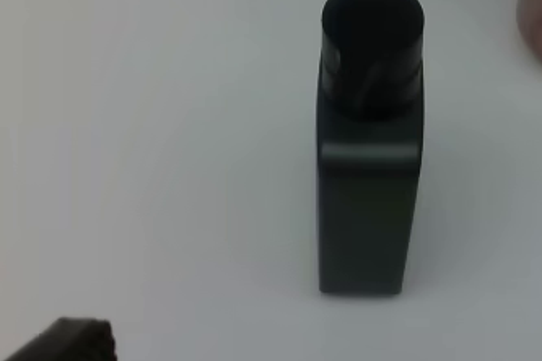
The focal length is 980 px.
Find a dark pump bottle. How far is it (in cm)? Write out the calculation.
Location: (373, 91)
Edge pixels: (317, 137), (422, 138)
Apparent size = sqrt((422 - 317)^2 + (138 - 137)^2) = 105 px
Physical size ≈ 3.2 cm
Depth = focal length * physical size / apparent size = 980 * 3.2 / 105 = 29.9 cm
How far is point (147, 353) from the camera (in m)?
0.38
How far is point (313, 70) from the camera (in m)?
0.46
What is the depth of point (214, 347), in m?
0.38
